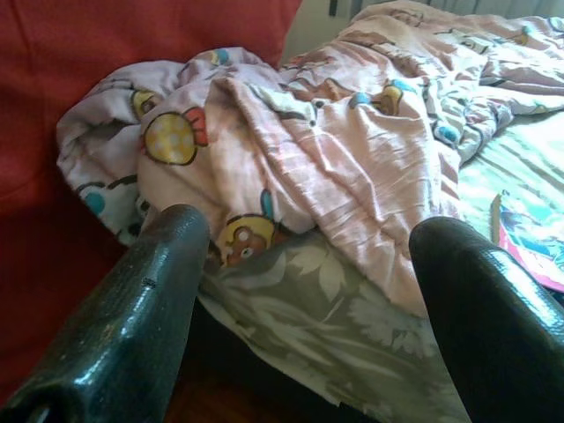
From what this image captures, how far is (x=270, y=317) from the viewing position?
1.513 ft

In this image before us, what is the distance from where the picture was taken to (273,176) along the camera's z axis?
394 millimetres

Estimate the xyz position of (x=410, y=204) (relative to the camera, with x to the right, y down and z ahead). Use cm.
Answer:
(14.1, -1.1, 39.5)

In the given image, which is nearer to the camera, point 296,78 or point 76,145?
point 76,145

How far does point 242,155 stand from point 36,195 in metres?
0.268

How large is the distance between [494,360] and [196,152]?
0.387 meters

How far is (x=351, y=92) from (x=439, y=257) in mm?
646

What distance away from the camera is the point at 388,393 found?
439 mm

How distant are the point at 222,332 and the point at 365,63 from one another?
0.667 metres

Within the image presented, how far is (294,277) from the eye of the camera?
41.6 centimetres

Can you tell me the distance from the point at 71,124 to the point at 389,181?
404 mm

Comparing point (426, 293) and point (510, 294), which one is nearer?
point (510, 294)

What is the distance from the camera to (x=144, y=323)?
0.193ft

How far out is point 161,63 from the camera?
548 mm

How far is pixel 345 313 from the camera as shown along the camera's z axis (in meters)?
0.410

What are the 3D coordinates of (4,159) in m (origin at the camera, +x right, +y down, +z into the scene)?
(-0.310, -0.061, 0.394)

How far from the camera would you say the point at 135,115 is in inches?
18.30

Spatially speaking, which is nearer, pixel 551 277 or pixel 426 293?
pixel 426 293

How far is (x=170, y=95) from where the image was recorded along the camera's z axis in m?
0.447

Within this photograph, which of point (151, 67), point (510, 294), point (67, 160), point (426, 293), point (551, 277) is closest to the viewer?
point (510, 294)

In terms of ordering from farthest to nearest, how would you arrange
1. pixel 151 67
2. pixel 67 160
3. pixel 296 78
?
pixel 296 78 → pixel 151 67 → pixel 67 160

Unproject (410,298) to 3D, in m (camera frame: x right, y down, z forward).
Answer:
(0.127, 0.084, 0.355)

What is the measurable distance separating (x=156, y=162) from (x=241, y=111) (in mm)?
119
